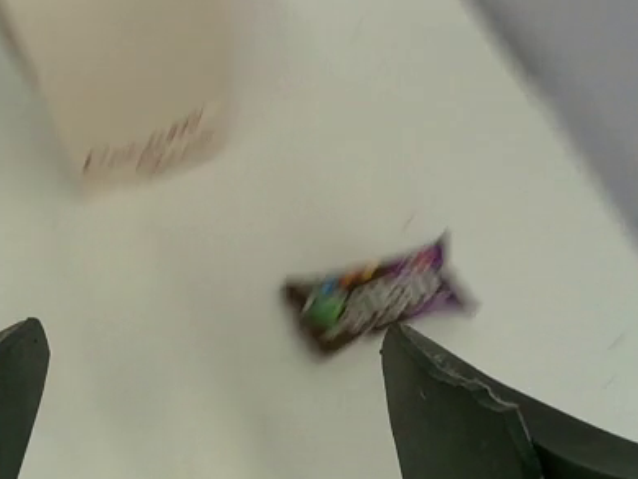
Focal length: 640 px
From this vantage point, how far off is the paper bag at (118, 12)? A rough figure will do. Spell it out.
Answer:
thirty-one centimetres
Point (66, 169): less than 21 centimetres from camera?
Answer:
no
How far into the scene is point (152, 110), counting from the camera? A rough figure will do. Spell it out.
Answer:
thirty-nine centimetres
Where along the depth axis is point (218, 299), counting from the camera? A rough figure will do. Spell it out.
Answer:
forty-four centimetres
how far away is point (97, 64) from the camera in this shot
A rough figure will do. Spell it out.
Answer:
thirty-three centimetres
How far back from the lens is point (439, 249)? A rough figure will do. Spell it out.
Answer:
forty-eight centimetres
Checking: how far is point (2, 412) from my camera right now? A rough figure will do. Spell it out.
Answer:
eleven centimetres
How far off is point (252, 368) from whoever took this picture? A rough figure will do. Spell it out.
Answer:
forty-two centimetres
